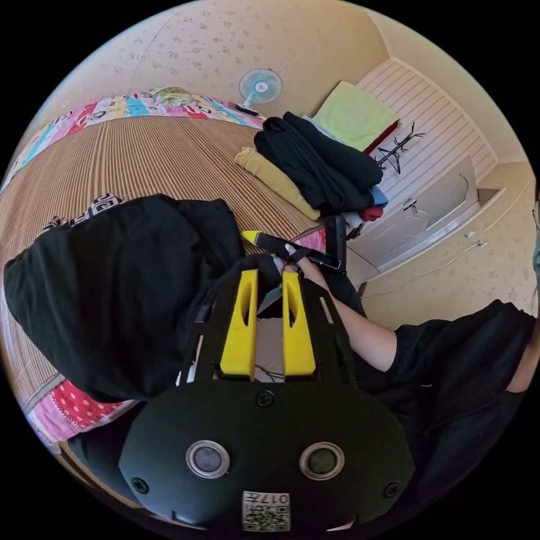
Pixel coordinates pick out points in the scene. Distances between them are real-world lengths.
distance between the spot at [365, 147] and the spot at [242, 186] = 2241 millimetres.
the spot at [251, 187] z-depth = 438 millimetres.
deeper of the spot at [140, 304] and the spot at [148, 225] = The spot at [148, 225].
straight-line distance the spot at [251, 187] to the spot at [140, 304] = 428 millimetres.
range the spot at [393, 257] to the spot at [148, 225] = 2907 millimetres.
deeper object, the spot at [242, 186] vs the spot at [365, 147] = The spot at [365, 147].
